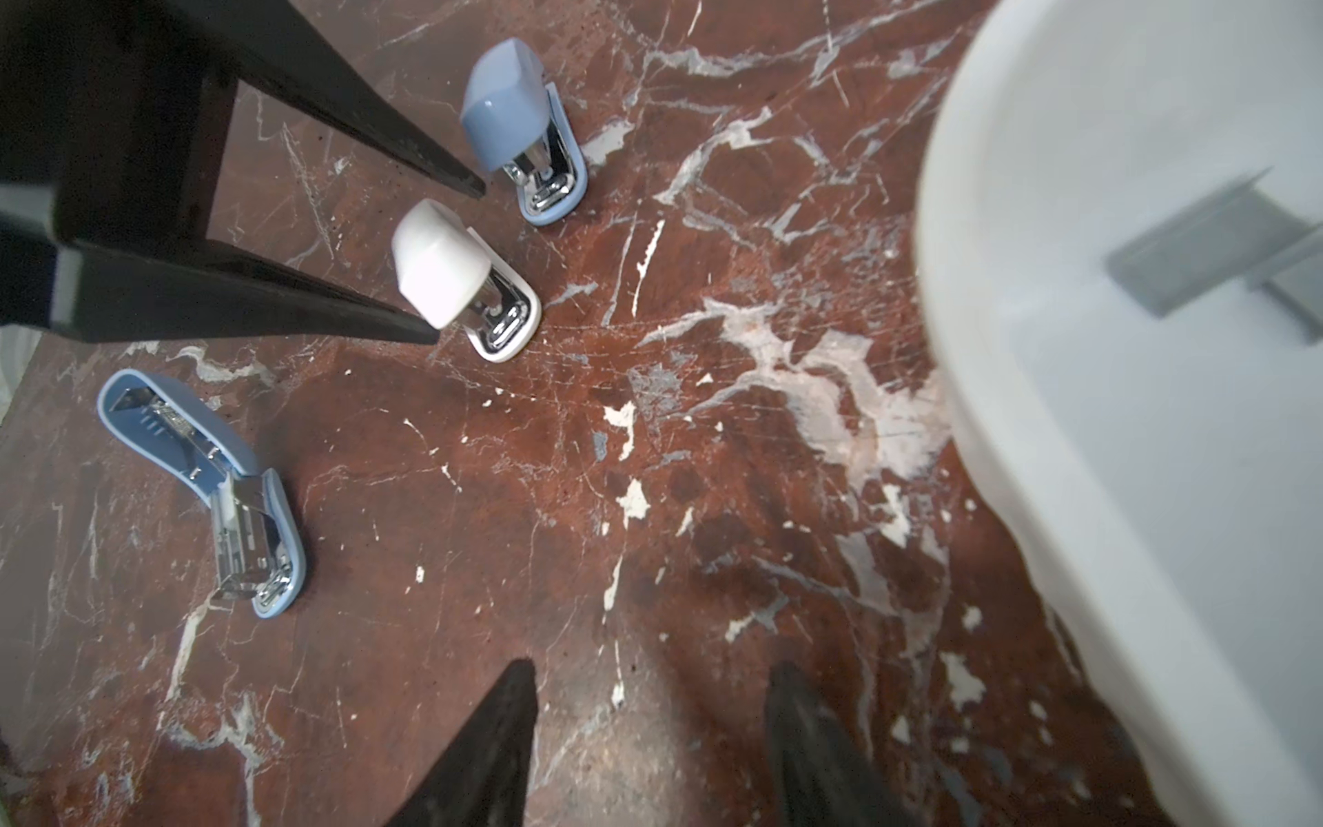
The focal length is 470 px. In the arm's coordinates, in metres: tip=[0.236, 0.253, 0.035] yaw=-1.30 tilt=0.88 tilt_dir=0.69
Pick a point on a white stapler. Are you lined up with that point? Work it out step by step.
White stapler: at (439, 270)
Going straight down, the gripper lands at: (684, 662)
Offset right in the picture ≈ -0.060 m
Offset up in the picture ≈ 0.100 m
Picture right, in the arm's axes = (cos(yaw), sin(yaw)) = (cos(-1.30), sin(-1.30)) = (0.267, -0.964)
Picture up, in the arm's axes = (-sin(yaw), cos(yaw)) = (0.964, 0.267)
Move = offset right · picture right + offset up · picture up = -0.060 · (0.267, -0.964) + 0.100 · (0.964, 0.267) = (0.080, 0.085) m
Target = tip + move = (0.236, 0.253) + (0.080, 0.085) = (0.316, 0.338) m
Distance to move = √(0.080² + 0.085²) = 0.117 m
Lined up (within 0.02 m)? 0.117 ≥ 0.02, so no
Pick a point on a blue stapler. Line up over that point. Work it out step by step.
Blue stapler: at (511, 115)
Going straight down, the gripper lands at: (684, 662)
Offset right in the picture ≈ -0.037 m
Offset up in the picture ≈ 0.145 m
Picture right, in the arm's axes = (cos(yaw), sin(yaw)) = (cos(-1.30), sin(-1.30)) = (0.267, -0.964)
Picture up, in the arm's axes = (-sin(yaw), cos(yaw)) = (0.964, 0.267)
Move = offset right · picture right + offset up · picture up = -0.037 · (0.267, -0.964) + 0.145 · (0.964, 0.267) = (0.130, 0.074) m
Target = tip + move = (0.236, 0.253) + (0.130, 0.074) = (0.366, 0.327) m
Distance to move = √(0.130² + 0.074²) = 0.150 m
Lined up already (within 0.02 m)? 0.150 ≥ 0.02, so no
